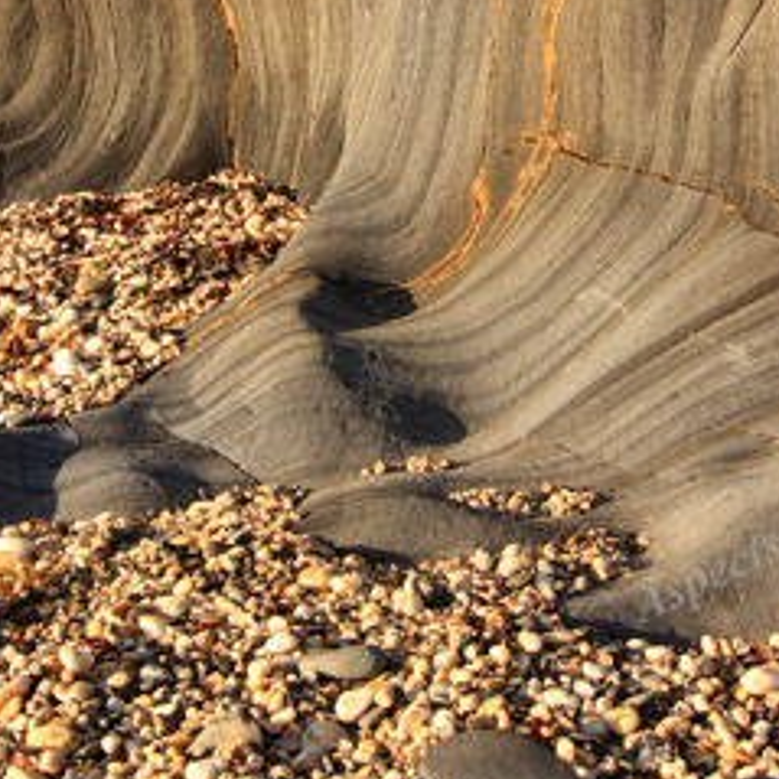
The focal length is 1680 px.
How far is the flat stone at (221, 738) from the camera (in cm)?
350.6
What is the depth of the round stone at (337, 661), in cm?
372.5
